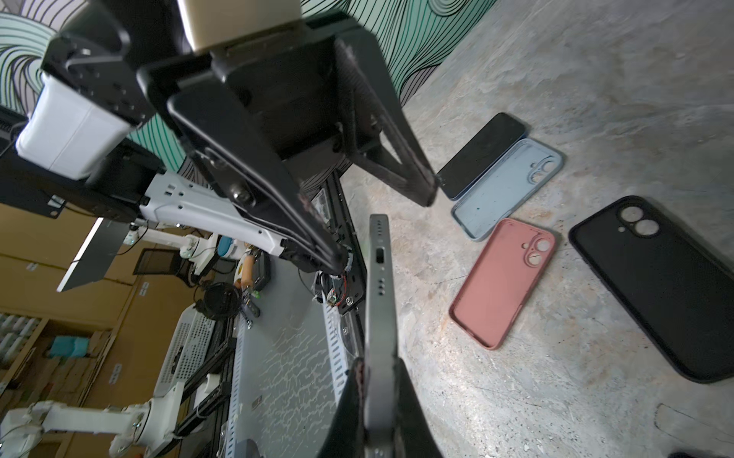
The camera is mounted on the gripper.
Query: A puck slides from the black phone case near (671, 283) horizontally toward the left border of the image. Will it go over the image's central vertical line?
Result: yes
Query: Would a small pan to the left move the black phone case near (671, 283) closer to the edge of the picture?
Result: yes
Query: Turning the picture 90 degrees clockwise into portrait, which half would hold the pink case near (508, 268), the bottom or top?
Result: bottom
Query: Suppose a half-photo thumbnail must exclude the pink case near (508, 268). Which half, left or right, should it show?
Result: left
